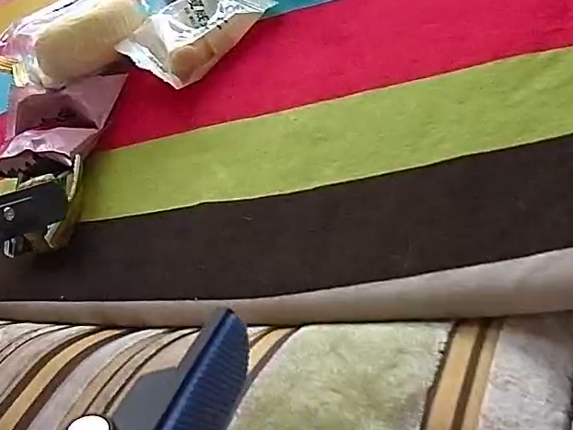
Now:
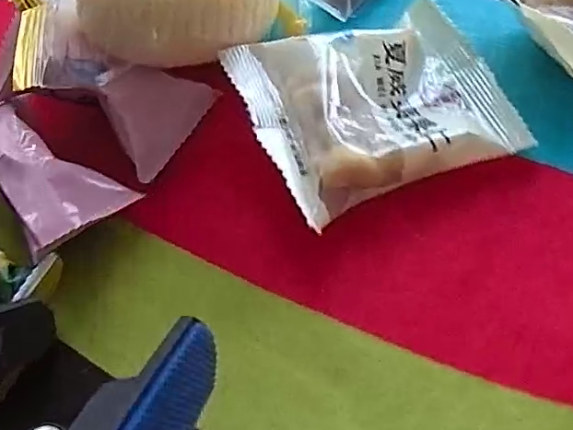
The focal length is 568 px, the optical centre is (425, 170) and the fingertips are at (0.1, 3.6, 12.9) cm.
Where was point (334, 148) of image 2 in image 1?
[171, 51]
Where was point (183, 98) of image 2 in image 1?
[111, 83]
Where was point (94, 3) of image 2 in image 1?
[43, 50]
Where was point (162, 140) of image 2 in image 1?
[105, 104]
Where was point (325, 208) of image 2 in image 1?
[180, 81]
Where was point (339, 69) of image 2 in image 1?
[168, 22]
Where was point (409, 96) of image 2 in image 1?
[210, 18]
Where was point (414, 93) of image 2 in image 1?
[212, 16]
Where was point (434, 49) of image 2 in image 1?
out of view
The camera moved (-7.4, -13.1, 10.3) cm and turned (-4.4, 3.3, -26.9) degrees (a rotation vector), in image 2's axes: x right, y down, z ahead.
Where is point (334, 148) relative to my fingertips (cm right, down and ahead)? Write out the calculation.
Match in image 1: (171, 51)
Lens distortion: too large to triangulate
Depth ≈ 15.1 cm
Right of the camera = (x - centre x) × depth / focal length = (334 - 425) × 15.1 / 568 = -2.4 cm
Down from the camera = (y - centre y) × depth / focal length = (148 - 170) × 15.1 / 568 = -0.6 cm
From the fingertips = (right, down, depth) - fingertips = (-2.4, -0.6, 15.1) - (0.1, 3.6, 12.9) = (-2.5, -4.2, 2.2) cm
Would the fingertips close on that exact spot? no
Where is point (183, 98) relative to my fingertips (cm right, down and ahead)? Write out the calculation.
Match in image 1: (111, 83)
Lens distortion: too large to triangulate
Depth ≈ 17.2 cm
Right of the camera ≈ -7.9 cm
Down from the camera ≈ -2.4 cm
From the fingertips = (right, down, depth) - fingertips = (-7.9, -2.4, 17.2) - (0.1, 3.6, 12.9) = (-8.0, -6.0, 4.3) cm
Would the fingertips close on that exact spot? no
